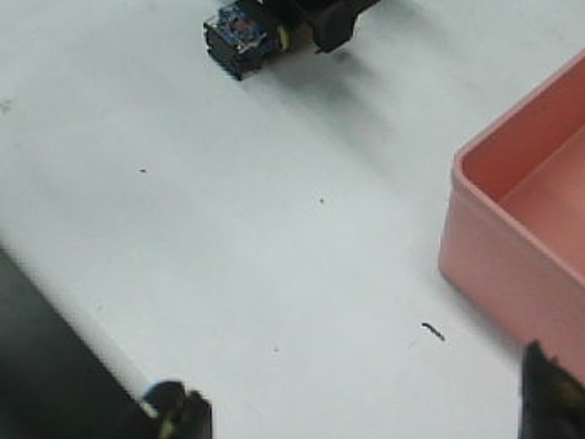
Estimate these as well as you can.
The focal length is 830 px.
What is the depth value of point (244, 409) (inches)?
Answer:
It's about 16.8 inches away.
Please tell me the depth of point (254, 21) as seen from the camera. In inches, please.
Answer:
I'd estimate 20.5 inches.
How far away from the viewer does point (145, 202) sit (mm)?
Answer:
Roughly 484 millimeters from the viewpoint.
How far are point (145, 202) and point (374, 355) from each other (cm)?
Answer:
Looks like 15.8 centimeters.
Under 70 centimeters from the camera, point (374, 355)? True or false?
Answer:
true
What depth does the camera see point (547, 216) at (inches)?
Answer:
Maybe 19.1 inches.
